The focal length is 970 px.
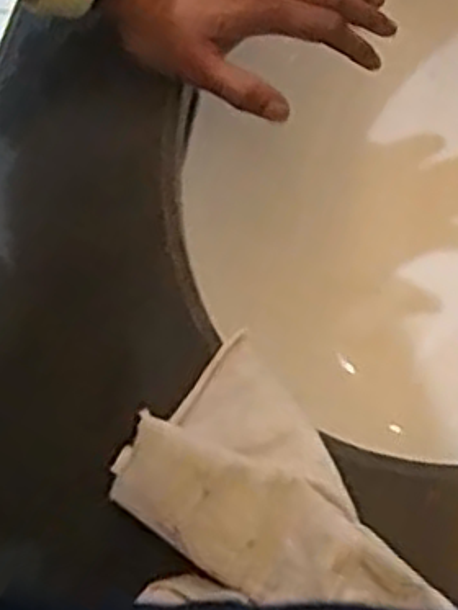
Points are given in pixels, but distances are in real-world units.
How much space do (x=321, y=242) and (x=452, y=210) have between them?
106mm

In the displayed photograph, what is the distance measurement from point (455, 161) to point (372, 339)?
0.555 ft

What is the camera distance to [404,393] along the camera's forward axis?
63.6 cm

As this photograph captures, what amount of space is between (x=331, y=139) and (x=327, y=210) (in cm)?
6.0

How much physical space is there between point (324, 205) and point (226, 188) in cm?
7.5

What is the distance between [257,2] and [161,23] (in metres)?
0.058

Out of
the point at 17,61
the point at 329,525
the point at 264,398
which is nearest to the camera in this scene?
the point at 329,525

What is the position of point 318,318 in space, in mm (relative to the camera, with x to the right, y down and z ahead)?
(60, 9, 657)

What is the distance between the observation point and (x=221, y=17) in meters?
0.561

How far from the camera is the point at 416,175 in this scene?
0.727m

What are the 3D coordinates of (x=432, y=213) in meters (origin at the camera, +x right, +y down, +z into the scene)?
(0.151, -0.067, 0.712)

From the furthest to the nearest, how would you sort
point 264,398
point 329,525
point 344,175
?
point 344,175
point 264,398
point 329,525

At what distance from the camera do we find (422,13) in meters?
0.778

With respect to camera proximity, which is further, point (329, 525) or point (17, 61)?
point (17, 61)

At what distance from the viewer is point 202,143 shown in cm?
70.3

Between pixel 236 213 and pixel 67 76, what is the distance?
15.7 cm

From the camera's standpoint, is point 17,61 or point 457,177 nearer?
point 17,61

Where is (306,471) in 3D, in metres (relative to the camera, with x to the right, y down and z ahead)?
(0.036, 0.075, 0.461)

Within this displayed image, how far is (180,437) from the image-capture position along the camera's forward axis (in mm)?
439

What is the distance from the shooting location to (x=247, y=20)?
0.570 m

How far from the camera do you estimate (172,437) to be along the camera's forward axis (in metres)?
0.439

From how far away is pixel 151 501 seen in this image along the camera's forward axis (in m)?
0.447

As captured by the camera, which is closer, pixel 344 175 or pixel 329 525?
pixel 329 525
